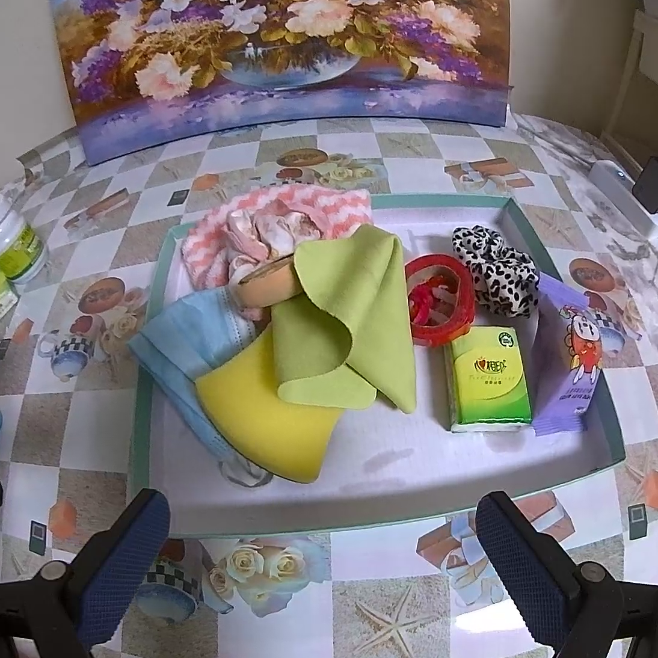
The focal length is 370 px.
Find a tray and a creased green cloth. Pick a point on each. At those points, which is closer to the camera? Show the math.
Tray: at (391, 465), depth: about 20.6 cm
Creased green cloth: at (358, 278), depth: about 14.8 cm
Compare the depths: 14.8 < 20.6
Closer to the camera: creased green cloth
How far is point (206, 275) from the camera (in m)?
0.24
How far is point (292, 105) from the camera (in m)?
0.36
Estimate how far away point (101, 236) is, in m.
0.32
